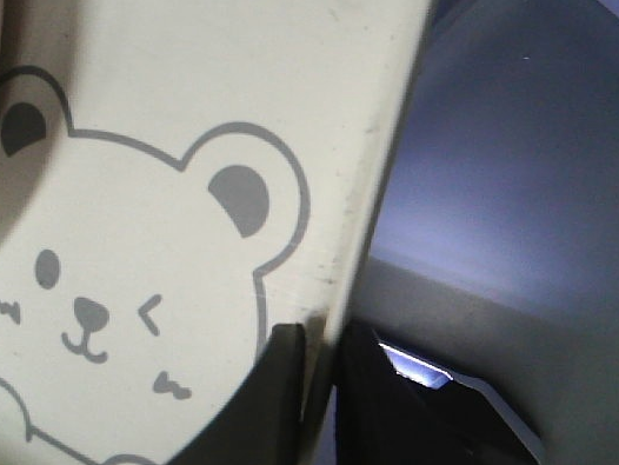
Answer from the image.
<question>distance camera the surface at 301,134
(in inches)</question>
<answer>5.2 inches</answer>
<question>Does the surface at 17,367 sit beyond the 4 inches mark from the camera? True or false?</question>
<answer>true</answer>
<question>In this picture, how far from the camera is the surface at 184,204? (in inches)</question>
<answer>5.7 inches</answer>
<question>How far does the camera sit from the surface at 352,232? (in inches)</question>
<answer>5.0 inches</answer>
<question>Which one is more in the foreground, the surface at 54,11 or the surface at 291,192?</question>
<answer>the surface at 291,192</answer>
<question>What is the distance between the camera and the surface at 138,19? (in inches)</question>
<answer>5.7 inches</answer>
